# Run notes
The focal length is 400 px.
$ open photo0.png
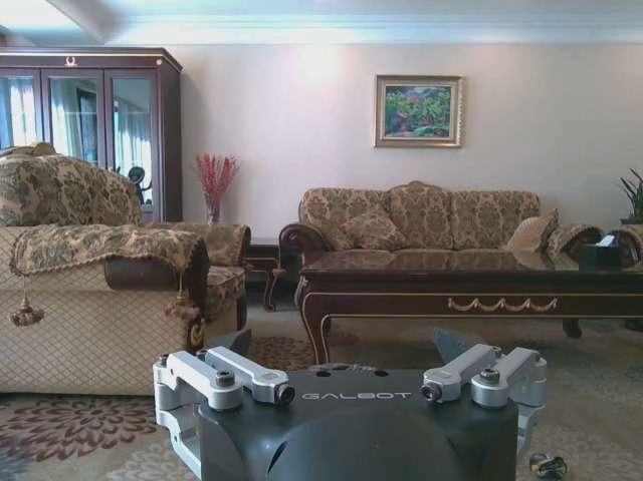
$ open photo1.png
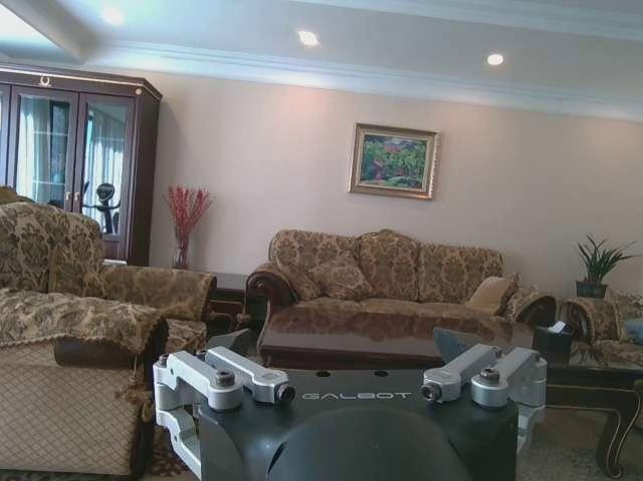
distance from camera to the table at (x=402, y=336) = 1.95 m
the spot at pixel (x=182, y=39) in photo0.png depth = 3.61 m
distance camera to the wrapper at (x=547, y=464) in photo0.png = 1.10 m
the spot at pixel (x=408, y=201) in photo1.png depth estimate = 3.75 m
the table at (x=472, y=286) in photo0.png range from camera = 1.64 m
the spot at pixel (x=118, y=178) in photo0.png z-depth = 2.11 m
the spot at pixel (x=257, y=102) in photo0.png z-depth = 3.65 m
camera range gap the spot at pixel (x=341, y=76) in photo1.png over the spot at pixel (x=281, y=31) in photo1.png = 0.52 m
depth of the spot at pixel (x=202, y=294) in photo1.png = 2.22 m
